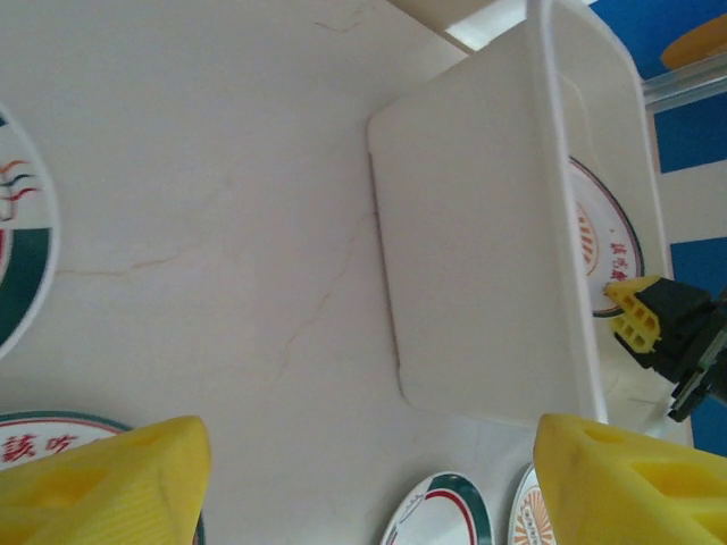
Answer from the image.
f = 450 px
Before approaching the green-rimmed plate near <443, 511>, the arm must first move 7.2 centimetres to the right and 31.4 centimetres down.
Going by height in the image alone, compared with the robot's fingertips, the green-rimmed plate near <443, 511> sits lower.
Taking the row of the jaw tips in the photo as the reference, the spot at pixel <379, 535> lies below it.
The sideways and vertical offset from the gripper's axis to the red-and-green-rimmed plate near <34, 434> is 15.7 centimetres to the left and 8.7 centimetres down.
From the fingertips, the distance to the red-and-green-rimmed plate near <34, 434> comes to 19.9 centimetres.
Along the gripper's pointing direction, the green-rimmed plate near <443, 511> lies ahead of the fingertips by 21.1 centimetres.
